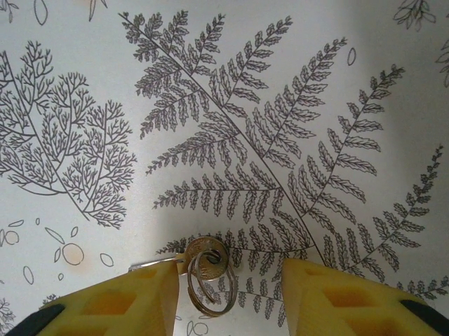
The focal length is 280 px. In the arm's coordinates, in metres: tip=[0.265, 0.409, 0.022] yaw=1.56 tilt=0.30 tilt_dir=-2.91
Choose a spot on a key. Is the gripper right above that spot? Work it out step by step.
Key: at (205, 255)
Where the gripper would land: (231, 263)
Error right in the picture ≈ -0.009 m
Error up in the picture ≈ 0.004 m
Picture right, in the arm's axes = (cos(yaw), sin(yaw)) = (cos(1.56), sin(1.56)) = (0.011, 1.000)
Picture up, in the arm's axes = (-sin(yaw), cos(yaw)) = (-1.000, 0.011)
Move = error right × picture right + error up × picture up = -0.009 × (0.011, 1.000) + 0.004 × (-1.000, 0.011) = (-0.004, -0.009) m
Target = tip + move = (0.265, 0.409) + (-0.004, -0.009) = (0.261, 0.400) m
Distance to move = √((-0.004)² + (-0.009)²) = 0.010 m
Lined up (within 0.02 m)? 0.010 < 0.02, so yes
